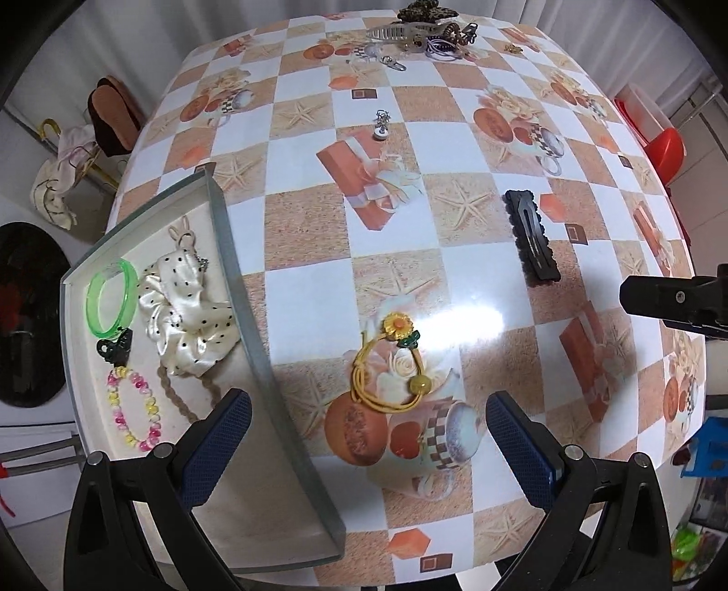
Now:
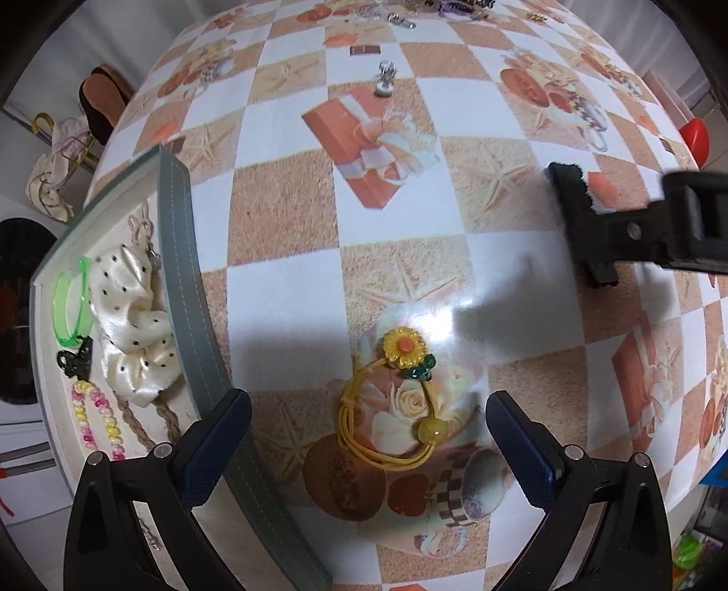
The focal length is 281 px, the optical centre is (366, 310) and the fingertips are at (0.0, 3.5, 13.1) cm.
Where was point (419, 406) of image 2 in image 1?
[410, 368]
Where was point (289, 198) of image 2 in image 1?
[311, 221]
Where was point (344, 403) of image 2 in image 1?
[357, 365]
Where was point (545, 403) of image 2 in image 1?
[504, 368]
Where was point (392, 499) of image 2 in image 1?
[394, 443]
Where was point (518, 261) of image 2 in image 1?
[480, 265]
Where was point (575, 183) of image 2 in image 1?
[526, 205]
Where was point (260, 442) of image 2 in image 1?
[290, 403]
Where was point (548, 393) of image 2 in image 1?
[506, 361]
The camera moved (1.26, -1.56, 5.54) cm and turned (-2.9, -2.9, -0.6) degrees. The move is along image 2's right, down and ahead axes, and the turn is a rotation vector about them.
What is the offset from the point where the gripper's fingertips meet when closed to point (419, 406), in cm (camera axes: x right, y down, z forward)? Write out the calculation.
In image 1: (410, 368)
Lens distortion: small
With the camera's turn undone = (410, 368) rotated by (2.9, 2.9, 0.6) degrees = (424, 354)
Shift in y = 354 - 406 = -52 px
Pixels from centre = 354 - 310 = 44 px
Depth = (focal length · move down - pixels from centre · move ahead) / shift = (281 · (-1.56) - 44 · 5.54) / (-52) = (-438.36 - 243.76) / (-52) = -682.12 / (-52) = 13.1 cm
Right of the camera ≈ 2.6 cm
Down from the camera ≈ 4.7 cm
From the fingertips = (right, down, depth) - fingertips = (2.6, 4.7, 13.1) - (0.0, 3.5, 13.1) = (2.6, 1.2, 0.0) cm
Is that point where the fingertips would close? maybe
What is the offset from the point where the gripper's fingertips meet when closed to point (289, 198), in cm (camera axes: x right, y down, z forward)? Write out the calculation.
In image 1: (311, 221)
Lens distortion: too large to triangulate
Estimated depth ≈ 14.3 cm
Right of the camera ≈ -4.3 cm
Down from the camera ≈ -6.2 cm
From the fingertips = (right, down, depth) - fingertips = (-4.3, -6.2, 14.3) - (0.0, 3.5, 13.1) = (-4.3, -9.7, 1.2) cm
Is that point where the fingertips would close? no
